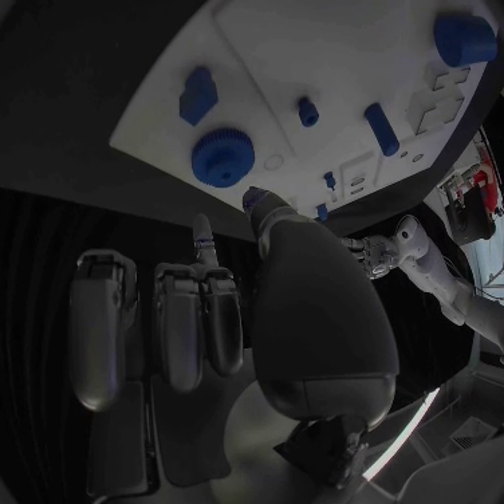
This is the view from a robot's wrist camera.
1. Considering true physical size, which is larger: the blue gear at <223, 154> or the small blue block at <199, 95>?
The blue gear
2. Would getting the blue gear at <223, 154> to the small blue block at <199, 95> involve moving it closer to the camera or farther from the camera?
Closer
